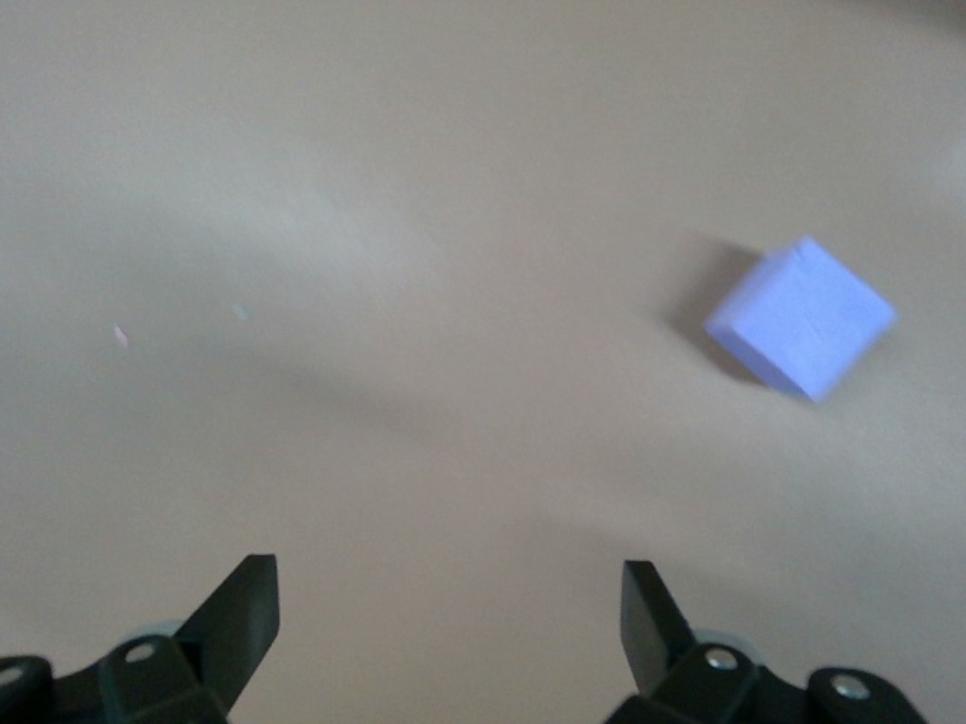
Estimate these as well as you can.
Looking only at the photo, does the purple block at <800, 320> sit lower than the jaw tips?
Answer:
No.
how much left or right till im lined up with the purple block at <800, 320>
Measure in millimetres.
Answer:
Probably 175 millimetres right.
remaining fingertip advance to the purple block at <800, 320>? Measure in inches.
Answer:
Looks like 5.9 inches.
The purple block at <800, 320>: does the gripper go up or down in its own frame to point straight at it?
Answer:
Move up.
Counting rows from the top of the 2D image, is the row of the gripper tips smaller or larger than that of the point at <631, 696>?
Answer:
The row number is smaller for the gripper tips.
